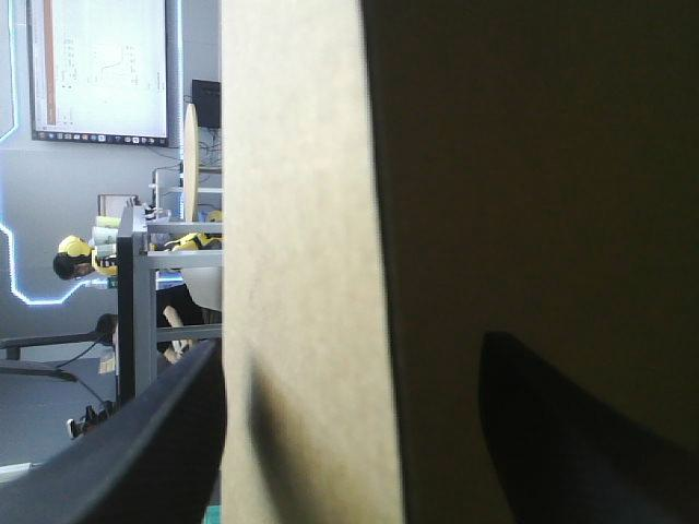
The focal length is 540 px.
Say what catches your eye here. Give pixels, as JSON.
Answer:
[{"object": "upright board", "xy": [305, 218]}]

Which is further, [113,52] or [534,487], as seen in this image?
[113,52]

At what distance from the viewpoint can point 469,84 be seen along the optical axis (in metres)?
0.122

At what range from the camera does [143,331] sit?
6.589 ft

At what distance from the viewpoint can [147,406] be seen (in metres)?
0.089

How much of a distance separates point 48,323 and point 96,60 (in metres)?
2.982

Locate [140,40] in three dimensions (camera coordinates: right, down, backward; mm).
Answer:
(-2398, -2282, -6383)

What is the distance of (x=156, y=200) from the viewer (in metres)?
6.219

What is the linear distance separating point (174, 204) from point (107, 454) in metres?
6.594

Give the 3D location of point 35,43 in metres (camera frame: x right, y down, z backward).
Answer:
(-3.392, -2.111, -5.981)

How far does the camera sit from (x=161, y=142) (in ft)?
21.229

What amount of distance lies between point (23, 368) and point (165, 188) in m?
4.524

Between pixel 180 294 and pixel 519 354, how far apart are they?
489.3 cm

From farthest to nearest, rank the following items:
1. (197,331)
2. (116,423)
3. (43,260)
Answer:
(43,260) → (197,331) → (116,423)

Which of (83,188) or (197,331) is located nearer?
(197,331)

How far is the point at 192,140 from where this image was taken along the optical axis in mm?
3441

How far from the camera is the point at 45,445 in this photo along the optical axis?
3925mm

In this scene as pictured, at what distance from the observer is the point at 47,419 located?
4.236 m
